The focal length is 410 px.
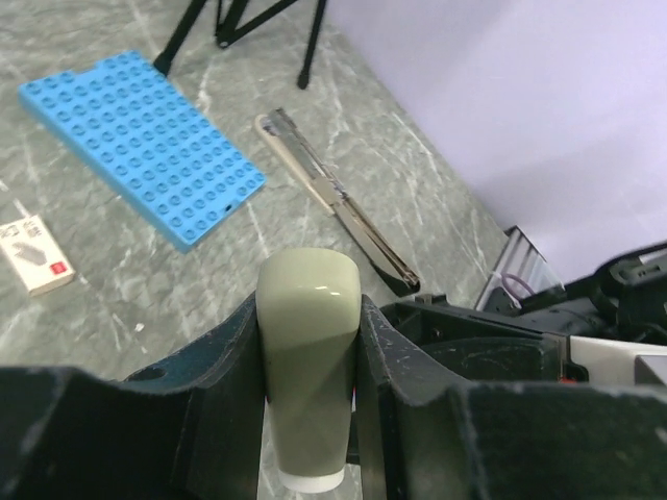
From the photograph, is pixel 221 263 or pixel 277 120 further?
pixel 277 120

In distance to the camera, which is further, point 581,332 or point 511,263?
point 511,263

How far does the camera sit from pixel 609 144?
24.90 inches

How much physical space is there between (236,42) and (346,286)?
0.545 metres

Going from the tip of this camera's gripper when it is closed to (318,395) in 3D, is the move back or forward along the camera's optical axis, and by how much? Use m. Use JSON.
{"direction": "back", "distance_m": 0.025}

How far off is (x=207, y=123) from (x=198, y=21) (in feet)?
0.635

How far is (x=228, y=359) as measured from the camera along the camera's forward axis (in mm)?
86

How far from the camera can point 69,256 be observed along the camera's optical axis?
0.317 meters

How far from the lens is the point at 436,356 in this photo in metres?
0.176

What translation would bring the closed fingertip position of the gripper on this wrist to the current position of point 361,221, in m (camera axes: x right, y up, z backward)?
(0.041, 0.055, -0.342)

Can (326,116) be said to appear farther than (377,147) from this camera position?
No

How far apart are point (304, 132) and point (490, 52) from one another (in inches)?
13.82

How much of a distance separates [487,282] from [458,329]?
47.8 cm

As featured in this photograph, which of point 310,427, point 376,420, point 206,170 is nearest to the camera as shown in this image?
point 376,420

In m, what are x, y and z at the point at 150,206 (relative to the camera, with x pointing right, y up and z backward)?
(-0.158, 0.040, -0.354)

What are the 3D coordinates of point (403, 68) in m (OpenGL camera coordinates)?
(0.130, 0.335, -0.738)

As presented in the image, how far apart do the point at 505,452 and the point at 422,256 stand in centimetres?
55.3

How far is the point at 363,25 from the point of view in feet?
2.425

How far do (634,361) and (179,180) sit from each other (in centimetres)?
35.8

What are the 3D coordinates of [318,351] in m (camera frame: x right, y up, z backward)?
(-0.004, -0.028, -0.115)

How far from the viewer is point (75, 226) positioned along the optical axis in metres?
0.329

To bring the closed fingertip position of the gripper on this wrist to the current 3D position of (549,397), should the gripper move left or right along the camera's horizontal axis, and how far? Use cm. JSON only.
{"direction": "right", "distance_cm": 2.4}

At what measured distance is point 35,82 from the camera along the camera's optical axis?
34.4 cm

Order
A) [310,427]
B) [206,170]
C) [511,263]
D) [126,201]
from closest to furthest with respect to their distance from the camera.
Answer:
1. [310,427]
2. [126,201]
3. [206,170]
4. [511,263]

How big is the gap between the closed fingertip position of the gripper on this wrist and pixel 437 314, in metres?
0.084

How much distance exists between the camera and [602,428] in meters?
0.031

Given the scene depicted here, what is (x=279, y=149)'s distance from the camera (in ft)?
1.622
